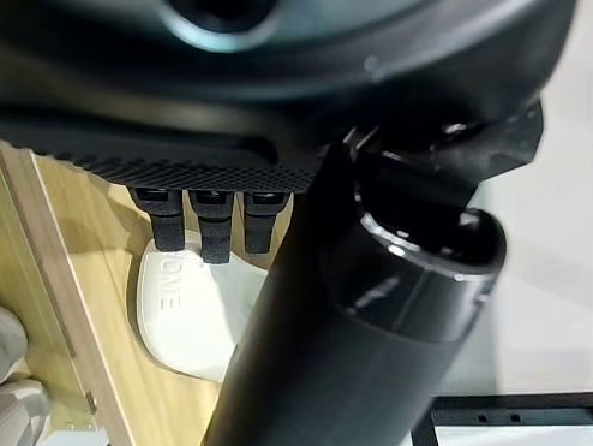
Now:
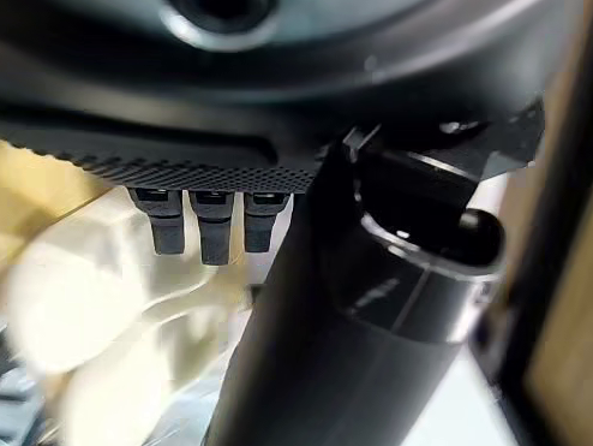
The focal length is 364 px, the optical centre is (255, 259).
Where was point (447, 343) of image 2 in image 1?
on the gripper
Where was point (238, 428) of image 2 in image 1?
on the gripper
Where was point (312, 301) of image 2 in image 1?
on the gripper
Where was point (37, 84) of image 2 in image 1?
on the gripper
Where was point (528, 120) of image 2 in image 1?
on the gripper
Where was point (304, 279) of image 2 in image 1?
on the gripper
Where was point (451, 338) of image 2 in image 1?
on the gripper
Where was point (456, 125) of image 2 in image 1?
on the gripper
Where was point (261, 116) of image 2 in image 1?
on the gripper
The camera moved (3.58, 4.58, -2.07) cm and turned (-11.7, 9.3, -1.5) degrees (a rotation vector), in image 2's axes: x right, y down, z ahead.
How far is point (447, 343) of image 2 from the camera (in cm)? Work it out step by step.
Match in image 1: it moves with the camera, so can't triangulate
Depth by eye ~ 6.5 cm
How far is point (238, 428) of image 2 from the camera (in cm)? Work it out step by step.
Match in image 1: it moves with the camera, so can't triangulate
Depth by eye ~ 8.1 cm
